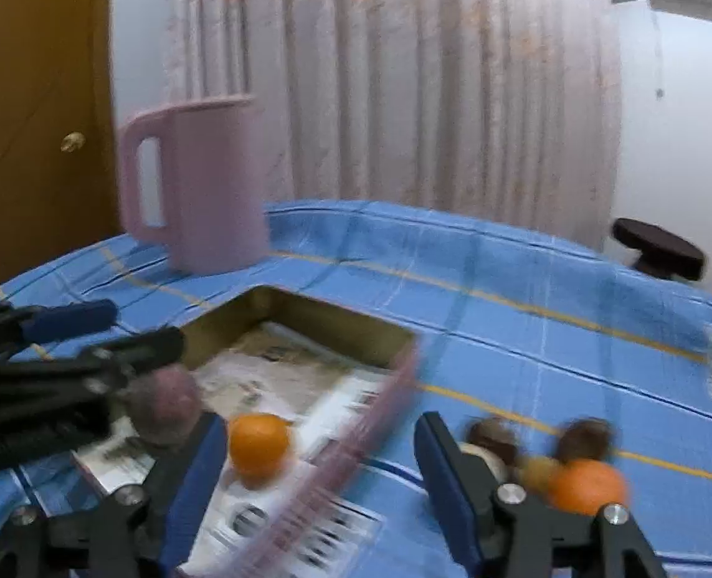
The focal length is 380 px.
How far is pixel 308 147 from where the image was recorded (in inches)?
43.36

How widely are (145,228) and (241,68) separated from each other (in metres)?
0.739

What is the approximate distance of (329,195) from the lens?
3.785 feet

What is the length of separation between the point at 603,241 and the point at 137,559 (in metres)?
2.749

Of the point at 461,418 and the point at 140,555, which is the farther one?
the point at 461,418

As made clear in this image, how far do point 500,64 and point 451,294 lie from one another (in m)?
1.377

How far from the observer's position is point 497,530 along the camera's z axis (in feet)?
0.225

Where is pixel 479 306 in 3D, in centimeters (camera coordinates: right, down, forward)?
(12.5, 1.6, 36.9)

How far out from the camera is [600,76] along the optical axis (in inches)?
64.80

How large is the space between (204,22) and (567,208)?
194.3cm

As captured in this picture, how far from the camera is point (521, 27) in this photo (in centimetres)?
128.0

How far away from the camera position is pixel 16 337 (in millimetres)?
125

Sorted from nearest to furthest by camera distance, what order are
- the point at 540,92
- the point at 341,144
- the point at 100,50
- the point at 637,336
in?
1. the point at 637,336
2. the point at 100,50
3. the point at 341,144
4. the point at 540,92

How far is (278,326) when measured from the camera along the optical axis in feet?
1.044

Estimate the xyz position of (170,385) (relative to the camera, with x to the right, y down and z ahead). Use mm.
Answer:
(-102, 52, 187)

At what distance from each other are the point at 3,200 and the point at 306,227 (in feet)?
2.972

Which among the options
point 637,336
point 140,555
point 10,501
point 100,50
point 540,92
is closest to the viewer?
point 140,555

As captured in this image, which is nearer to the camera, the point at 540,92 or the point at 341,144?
the point at 341,144

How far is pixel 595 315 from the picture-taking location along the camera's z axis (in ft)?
1.097

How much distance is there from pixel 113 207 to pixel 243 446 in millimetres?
1074

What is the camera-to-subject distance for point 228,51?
2.773 feet

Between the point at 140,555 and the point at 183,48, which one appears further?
the point at 183,48

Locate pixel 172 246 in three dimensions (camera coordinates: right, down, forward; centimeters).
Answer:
(-22.7, -5.6, 43.5)
